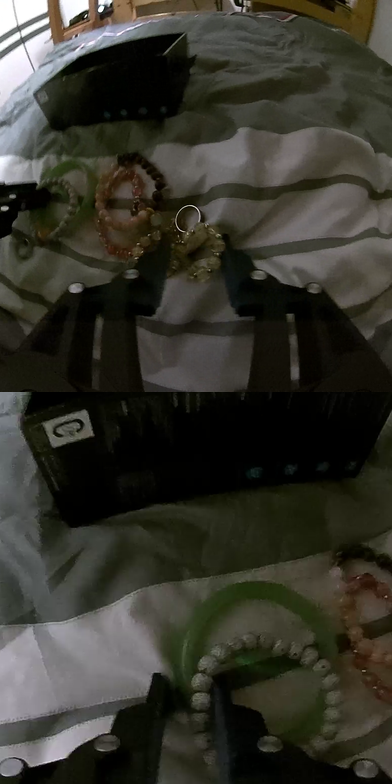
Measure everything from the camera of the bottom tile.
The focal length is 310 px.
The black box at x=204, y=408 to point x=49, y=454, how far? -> 6.2 cm
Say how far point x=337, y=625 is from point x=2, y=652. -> 15.0 cm
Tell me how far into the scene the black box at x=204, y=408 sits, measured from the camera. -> 10.6 cm
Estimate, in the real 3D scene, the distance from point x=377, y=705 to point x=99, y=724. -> 12.5 cm
